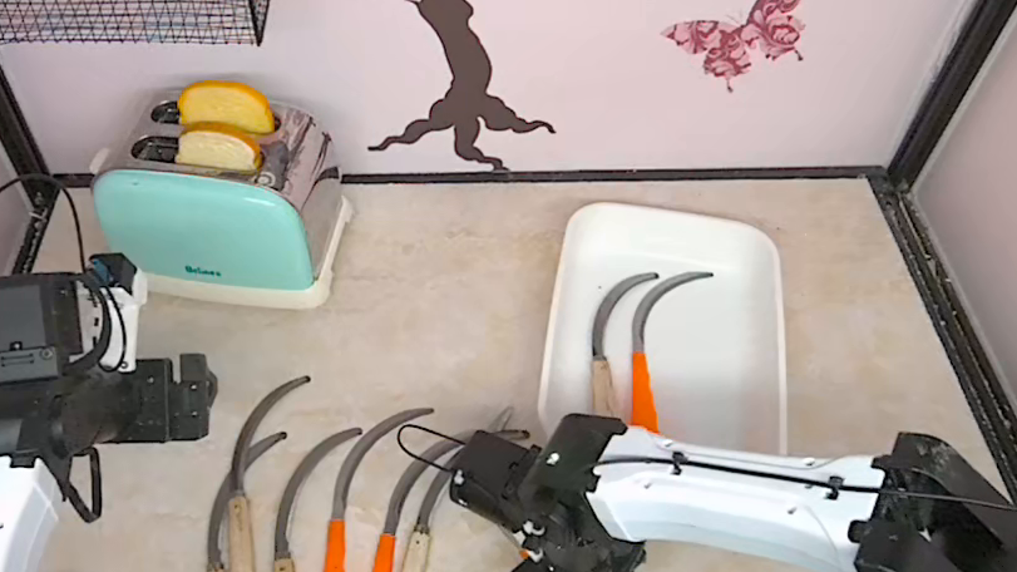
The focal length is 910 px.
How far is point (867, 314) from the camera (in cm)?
109.8
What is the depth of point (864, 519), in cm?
48.1
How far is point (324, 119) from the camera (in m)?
1.223
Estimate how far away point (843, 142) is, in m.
1.260
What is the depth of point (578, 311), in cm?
110.0
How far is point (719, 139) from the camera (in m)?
1.253
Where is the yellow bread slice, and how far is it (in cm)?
(258, 118), 103.5 cm
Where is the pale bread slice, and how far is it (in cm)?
(206, 151), 99.9 cm
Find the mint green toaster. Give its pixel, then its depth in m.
(268, 236), 1.011 m
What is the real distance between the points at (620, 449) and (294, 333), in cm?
55.9
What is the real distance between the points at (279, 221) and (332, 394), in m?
0.206
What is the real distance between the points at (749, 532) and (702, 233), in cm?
61.9
